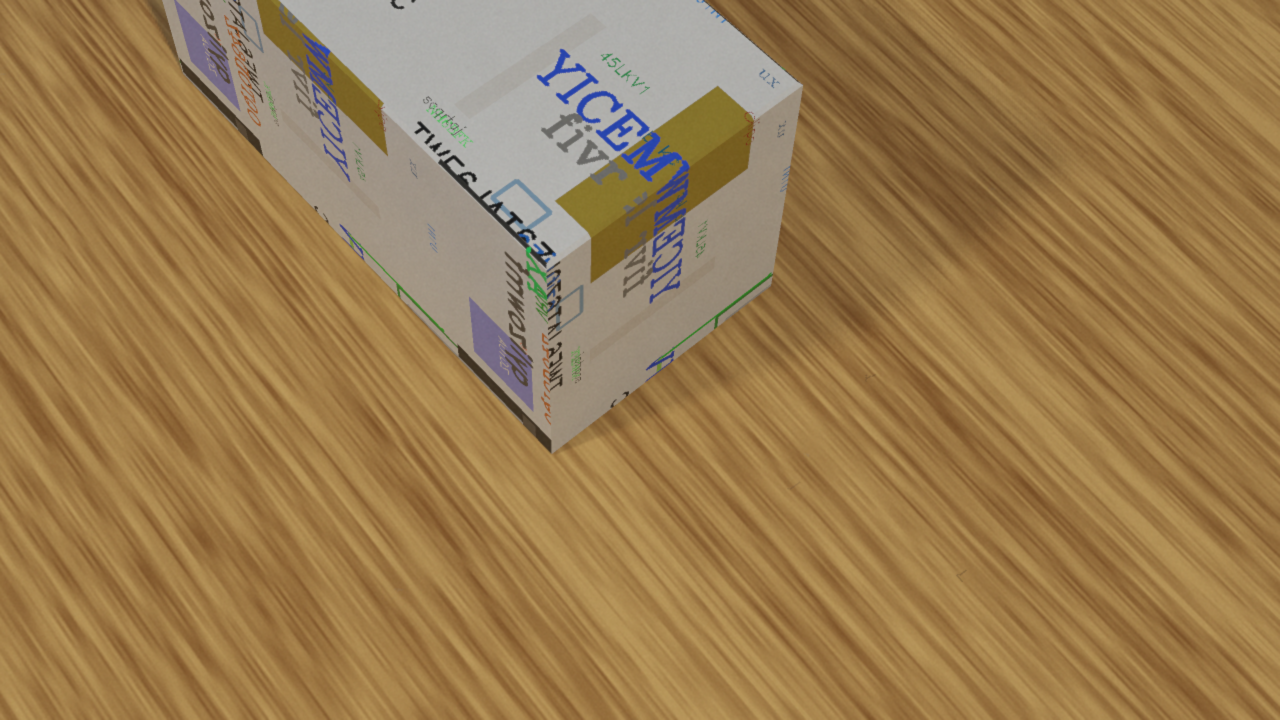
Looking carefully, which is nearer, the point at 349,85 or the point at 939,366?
the point at 349,85

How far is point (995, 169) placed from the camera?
0.43 metres

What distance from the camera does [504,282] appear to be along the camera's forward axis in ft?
1.14

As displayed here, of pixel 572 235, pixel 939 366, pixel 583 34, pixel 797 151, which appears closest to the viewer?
pixel 572 235

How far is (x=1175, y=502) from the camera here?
38.6cm

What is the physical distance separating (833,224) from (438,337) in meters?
0.09

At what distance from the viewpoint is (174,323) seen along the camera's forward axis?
401 mm

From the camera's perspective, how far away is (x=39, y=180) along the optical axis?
0.42 meters

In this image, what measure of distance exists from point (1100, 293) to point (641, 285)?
111 mm

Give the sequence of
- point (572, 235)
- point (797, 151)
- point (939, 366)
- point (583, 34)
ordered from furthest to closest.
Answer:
point (797, 151) > point (939, 366) > point (583, 34) > point (572, 235)

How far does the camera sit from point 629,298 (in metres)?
0.36

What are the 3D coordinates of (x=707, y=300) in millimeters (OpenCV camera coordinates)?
(14, -12, 389)

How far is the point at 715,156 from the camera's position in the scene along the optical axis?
1.128ft

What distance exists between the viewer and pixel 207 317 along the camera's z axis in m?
0.40

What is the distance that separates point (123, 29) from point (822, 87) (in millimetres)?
162

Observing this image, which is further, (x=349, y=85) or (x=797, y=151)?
(x=797, y=151)

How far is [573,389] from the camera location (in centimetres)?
37.2

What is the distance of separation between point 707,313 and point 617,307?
0.127 feet

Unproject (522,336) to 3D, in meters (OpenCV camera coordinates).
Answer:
(-0.022, -0.004, 0.358)

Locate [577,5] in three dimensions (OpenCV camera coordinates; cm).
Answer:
(-1.2, -6.6, 35.6)

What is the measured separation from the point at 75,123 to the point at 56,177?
0.01 metres

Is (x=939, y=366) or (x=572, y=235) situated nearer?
(x=572, y=235)

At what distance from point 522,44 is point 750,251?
0.07 m
